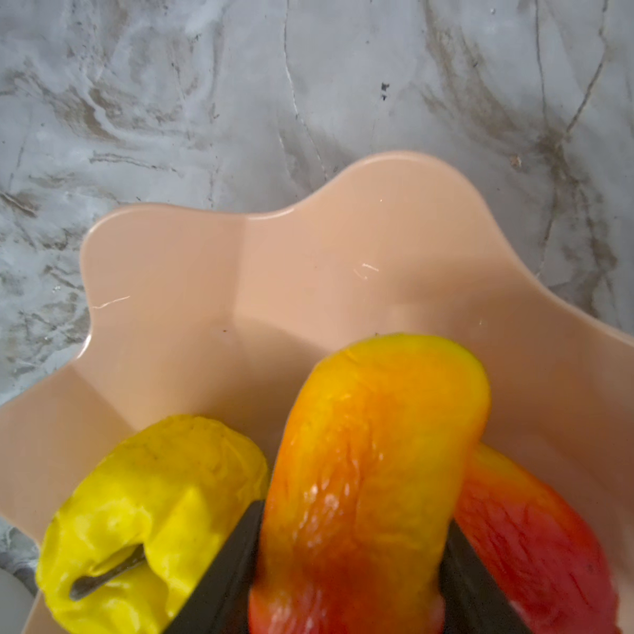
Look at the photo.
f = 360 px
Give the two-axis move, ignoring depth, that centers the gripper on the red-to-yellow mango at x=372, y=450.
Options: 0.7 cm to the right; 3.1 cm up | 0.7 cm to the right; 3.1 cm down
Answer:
0.7 cm to the right; 3.1 cm up
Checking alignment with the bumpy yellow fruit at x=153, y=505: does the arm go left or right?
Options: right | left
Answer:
left
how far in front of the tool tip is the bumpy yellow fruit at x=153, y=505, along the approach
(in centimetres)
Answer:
0.7 cm
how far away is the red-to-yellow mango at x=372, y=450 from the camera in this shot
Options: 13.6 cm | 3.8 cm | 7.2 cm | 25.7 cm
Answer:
7.2 cm
